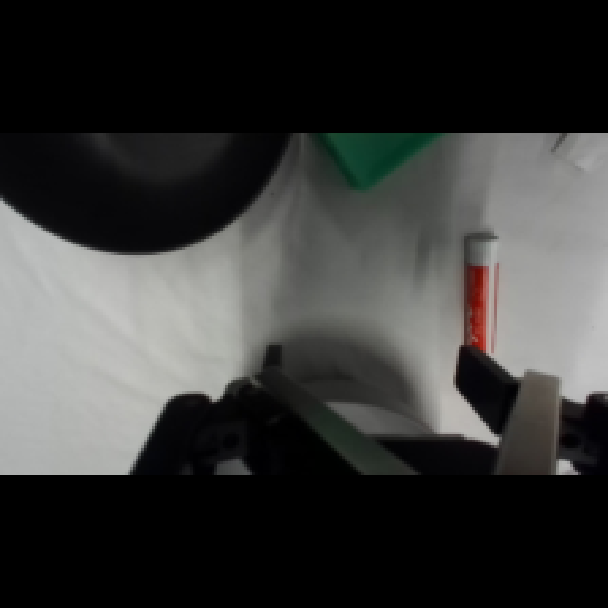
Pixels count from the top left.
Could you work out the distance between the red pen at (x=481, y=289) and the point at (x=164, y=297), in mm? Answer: around 228 mm
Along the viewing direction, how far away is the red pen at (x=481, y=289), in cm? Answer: around 22.6 cm
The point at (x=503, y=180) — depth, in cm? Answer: around 21.2 cm
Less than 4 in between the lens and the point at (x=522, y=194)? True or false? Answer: false
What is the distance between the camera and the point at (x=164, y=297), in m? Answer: around 0.246 m
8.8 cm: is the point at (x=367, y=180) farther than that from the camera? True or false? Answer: true
